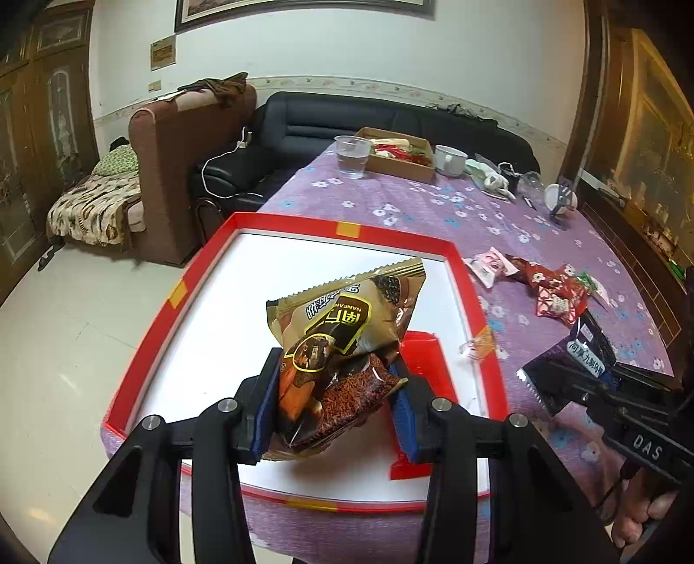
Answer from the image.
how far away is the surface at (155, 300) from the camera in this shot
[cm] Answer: Roughly 116.9 centimeters from the viewpoint.
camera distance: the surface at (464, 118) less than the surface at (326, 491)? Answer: no
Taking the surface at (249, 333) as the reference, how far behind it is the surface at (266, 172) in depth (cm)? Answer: The surface at (266, 172) sits 118.4 centimeters further back.
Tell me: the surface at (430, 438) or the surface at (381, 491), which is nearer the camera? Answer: The nearer one is the surface at (430, 438).
